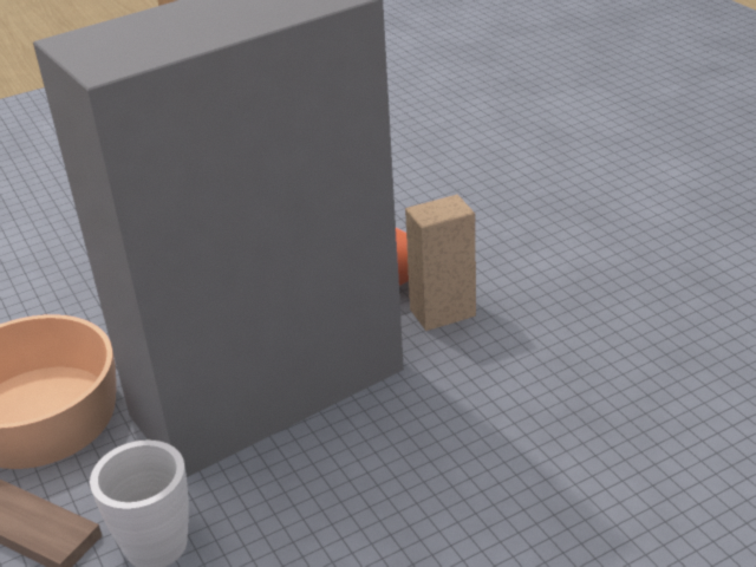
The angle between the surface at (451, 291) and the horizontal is 90 degrees.
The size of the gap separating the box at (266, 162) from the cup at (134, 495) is 0.023 m.
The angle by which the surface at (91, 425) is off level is 79 degrees.
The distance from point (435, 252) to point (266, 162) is 0.170 m.
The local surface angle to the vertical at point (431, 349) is 90 degrees.
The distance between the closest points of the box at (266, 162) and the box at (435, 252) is 0.035 m.
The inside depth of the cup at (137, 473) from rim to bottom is 0.050 m.
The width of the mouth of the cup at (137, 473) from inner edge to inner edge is 0.040 m.
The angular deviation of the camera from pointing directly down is 54 degrees.
